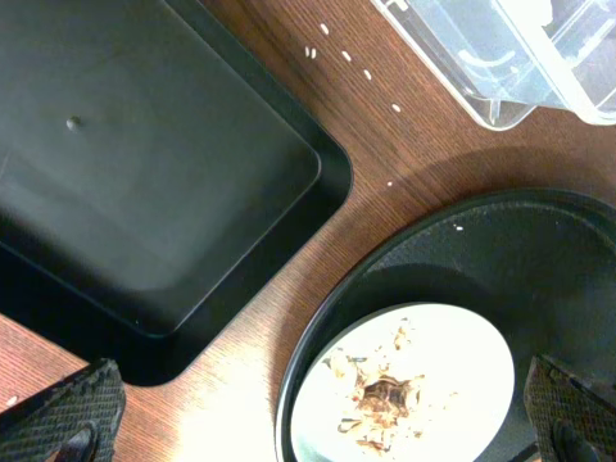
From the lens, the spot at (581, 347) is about 14.4 in away.
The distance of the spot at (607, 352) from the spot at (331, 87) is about 13.9 in.
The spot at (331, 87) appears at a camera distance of 10.2 in.
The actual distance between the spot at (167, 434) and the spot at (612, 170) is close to 15.8 in.
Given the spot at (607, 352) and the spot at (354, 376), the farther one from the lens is the spot at (607, 352).
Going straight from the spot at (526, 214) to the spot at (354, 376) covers 7.1 in.
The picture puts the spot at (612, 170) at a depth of 12.5 in.
